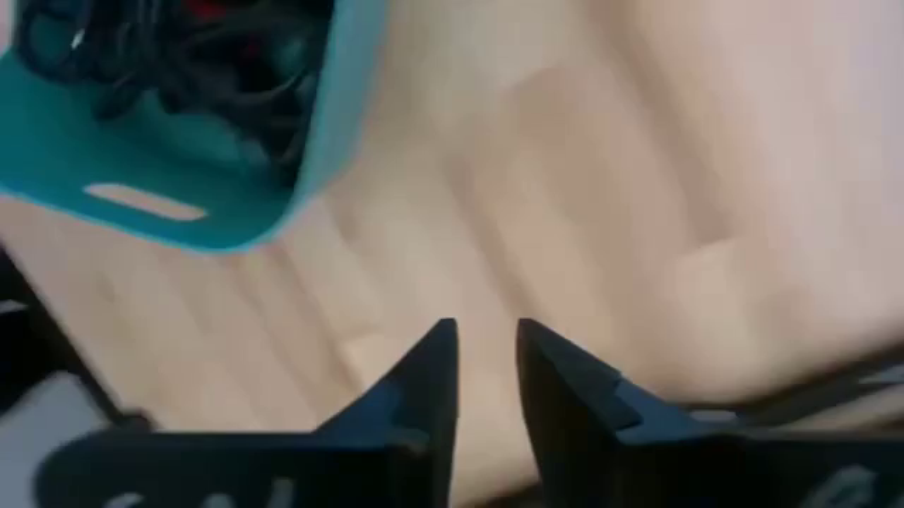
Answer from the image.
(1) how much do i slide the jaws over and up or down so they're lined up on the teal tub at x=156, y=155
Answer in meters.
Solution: 0.220 left; 0.009 up
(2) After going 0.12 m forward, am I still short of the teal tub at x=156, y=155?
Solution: Yep.
